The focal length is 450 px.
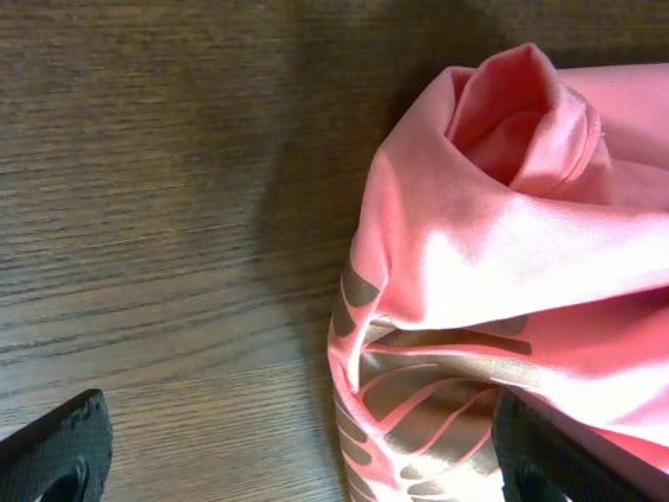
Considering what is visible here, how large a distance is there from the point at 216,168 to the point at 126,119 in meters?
0.024

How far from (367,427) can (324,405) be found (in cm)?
2.5

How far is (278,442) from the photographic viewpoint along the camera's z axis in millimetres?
156

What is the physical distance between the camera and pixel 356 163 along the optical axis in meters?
0.125

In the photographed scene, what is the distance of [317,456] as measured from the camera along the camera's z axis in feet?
0.540

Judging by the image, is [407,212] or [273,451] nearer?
[407,212]

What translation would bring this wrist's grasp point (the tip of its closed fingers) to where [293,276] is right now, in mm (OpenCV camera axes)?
(-5, -26, 37)

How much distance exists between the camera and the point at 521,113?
0.115 metres

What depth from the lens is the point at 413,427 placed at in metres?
0.134

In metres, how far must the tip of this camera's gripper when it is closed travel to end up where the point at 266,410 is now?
0.059

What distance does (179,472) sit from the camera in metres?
0.146

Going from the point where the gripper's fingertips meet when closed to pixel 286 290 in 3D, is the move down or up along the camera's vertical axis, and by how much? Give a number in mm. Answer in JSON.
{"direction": "up", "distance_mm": 22}

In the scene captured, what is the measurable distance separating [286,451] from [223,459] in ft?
0.072

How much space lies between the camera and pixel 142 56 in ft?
0.321

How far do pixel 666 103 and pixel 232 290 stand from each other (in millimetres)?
141

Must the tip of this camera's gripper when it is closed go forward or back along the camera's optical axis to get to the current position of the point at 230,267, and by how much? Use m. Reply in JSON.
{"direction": "forward", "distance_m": 0.030}

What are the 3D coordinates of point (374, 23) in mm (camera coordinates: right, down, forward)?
(10, -56, 112)

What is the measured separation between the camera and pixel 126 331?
121mm

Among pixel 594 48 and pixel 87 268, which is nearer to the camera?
pixel 87 268

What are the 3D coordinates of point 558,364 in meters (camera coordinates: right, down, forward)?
(0.064, 0.033, 0.134)

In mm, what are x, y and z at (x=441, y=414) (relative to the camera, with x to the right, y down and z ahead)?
(31, 48, 136)

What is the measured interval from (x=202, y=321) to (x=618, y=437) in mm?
140

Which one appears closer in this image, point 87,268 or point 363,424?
point 87,268

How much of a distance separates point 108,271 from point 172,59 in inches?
2.16

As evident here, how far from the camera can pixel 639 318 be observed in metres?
0.140

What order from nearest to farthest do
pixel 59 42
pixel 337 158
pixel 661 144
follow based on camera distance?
pixel 59 42
pixel 337 158
pixel 661 144

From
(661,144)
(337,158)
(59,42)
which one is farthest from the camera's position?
(661,144)
